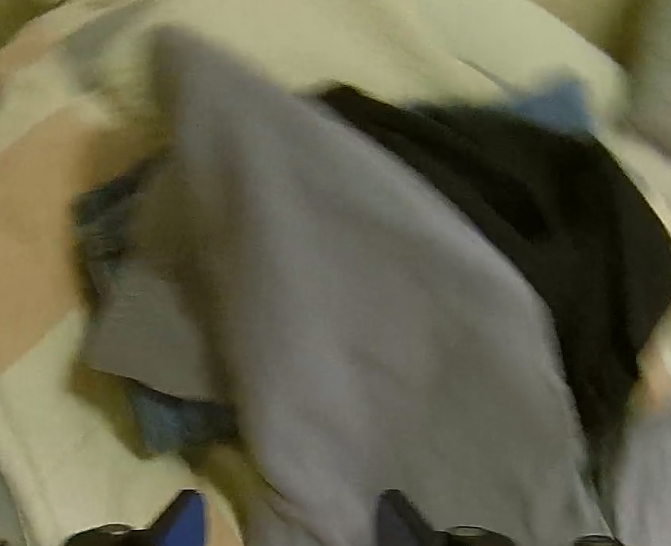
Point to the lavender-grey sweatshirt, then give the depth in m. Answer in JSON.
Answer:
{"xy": [357, 324], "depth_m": 0.273}

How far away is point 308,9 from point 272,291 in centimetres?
32.8

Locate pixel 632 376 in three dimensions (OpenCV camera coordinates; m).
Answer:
(0.191, 0.059, 0.345)

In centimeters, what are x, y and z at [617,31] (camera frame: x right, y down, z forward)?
(52.9, -47.2, 97.8)

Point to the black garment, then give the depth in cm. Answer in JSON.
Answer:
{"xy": [572, 228], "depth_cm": 37.7}

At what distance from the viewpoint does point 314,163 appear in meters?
0.259

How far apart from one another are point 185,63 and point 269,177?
69 mm

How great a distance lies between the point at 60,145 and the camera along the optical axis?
35.5cm

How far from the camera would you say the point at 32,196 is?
33.1 centimetres

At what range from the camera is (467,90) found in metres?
0.543

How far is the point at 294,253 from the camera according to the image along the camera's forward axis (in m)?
0.253

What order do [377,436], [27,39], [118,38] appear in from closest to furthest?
[377,436] < [118,38] < [27,39]

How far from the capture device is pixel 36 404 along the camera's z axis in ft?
0.856

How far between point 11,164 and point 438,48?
39.5 centimetres

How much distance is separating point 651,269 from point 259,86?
0.317 m

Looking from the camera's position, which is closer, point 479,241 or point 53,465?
point 53,465

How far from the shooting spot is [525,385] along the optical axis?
297 millimetres

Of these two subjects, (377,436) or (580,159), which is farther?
(580,159)

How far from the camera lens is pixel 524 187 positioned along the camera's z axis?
1.258 feet
